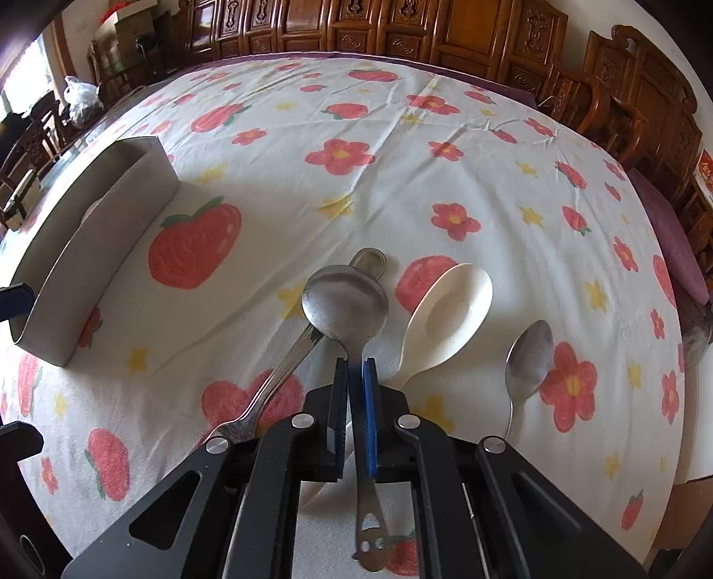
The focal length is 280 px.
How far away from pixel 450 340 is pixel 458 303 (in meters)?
0.020

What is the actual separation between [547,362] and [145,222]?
30.0cm

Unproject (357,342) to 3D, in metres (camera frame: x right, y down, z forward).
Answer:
(0.001, 0.019, 0.126)

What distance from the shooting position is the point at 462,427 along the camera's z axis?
0.118 m

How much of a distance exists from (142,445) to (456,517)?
161mm

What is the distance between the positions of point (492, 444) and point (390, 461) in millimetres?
30

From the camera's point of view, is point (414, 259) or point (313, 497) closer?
point (313, 497)

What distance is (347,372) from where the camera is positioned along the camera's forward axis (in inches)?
4.37

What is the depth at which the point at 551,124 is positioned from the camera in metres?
0.300

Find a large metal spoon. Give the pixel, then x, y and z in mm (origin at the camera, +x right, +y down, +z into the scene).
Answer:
(345, 303), at (-5, 1, 134)

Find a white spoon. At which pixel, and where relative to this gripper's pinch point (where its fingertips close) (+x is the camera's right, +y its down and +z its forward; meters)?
(450,312), offset (0.047, -0.031, 0.003)

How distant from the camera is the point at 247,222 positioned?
174mm

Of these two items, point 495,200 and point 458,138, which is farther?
point 458,138

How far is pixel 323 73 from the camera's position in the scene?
0.329 meters

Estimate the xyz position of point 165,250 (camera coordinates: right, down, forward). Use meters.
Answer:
(-0.140, -0.037, 0.165)

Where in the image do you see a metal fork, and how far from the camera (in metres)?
[276,374], 0.129 metres

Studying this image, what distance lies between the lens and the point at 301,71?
1.118ft

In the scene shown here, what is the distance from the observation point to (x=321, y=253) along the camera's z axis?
0.162 meters

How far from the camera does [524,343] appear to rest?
12.2 cm

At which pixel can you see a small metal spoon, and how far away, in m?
(528,361), 0.122 m

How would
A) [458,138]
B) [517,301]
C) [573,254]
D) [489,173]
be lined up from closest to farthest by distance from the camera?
[517,301], [573,254], [489,173], [458,138]
